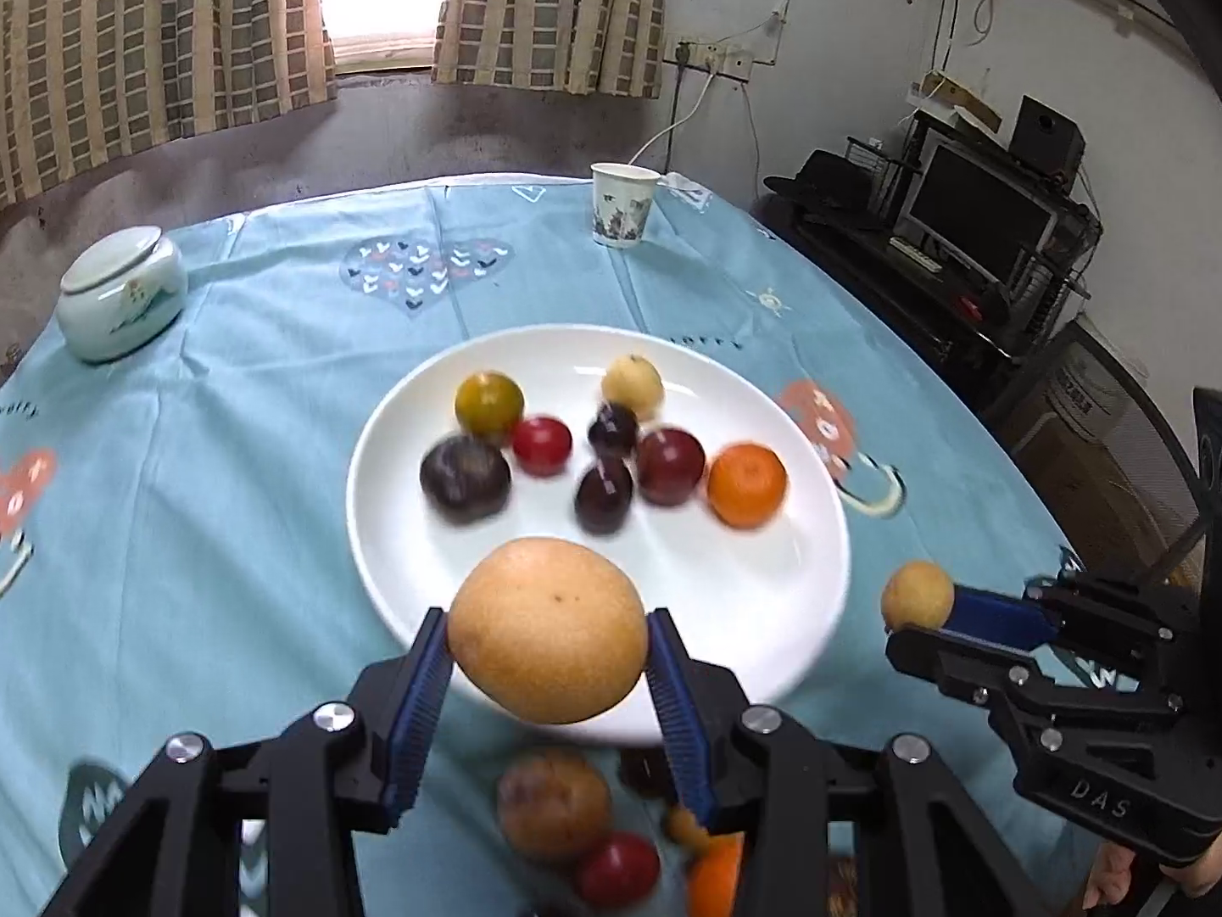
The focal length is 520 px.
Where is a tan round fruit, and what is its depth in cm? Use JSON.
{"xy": [548, 634], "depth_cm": 10.1}
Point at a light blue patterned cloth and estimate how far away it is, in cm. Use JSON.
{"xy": [190, 589], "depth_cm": 21.9}
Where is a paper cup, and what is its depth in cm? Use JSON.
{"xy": [623, 190], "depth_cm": 45.9}
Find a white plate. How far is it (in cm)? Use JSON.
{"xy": [756, 604], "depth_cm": 24.4}
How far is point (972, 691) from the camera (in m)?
0.10
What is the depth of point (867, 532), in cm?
28.7
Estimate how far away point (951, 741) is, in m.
0.20
